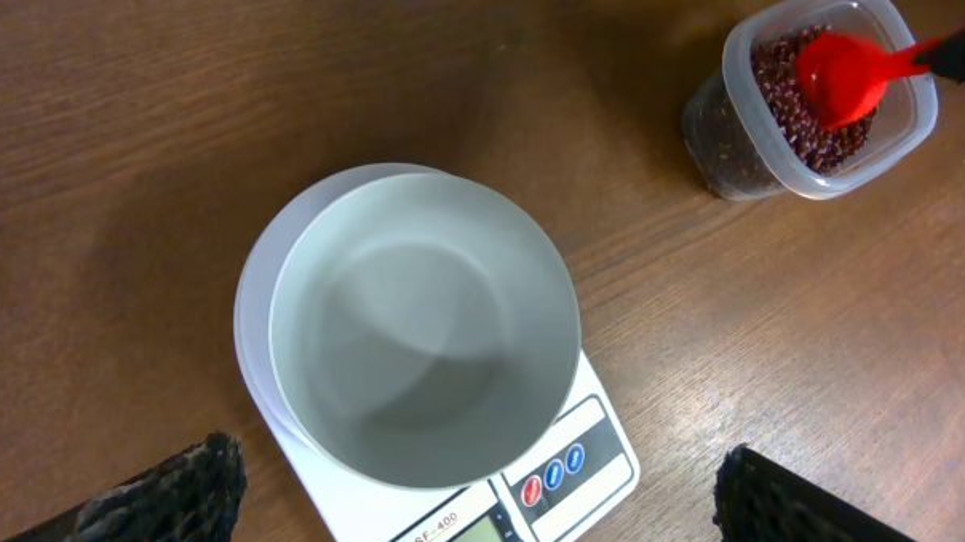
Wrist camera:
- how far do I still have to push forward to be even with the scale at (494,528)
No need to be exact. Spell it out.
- one hundred seven millimetres
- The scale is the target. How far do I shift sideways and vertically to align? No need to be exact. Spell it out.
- right by three millimetres / down by one hundred forty-seven millimetres
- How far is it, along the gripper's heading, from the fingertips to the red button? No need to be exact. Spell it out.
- one hundred twenty-three millimetres
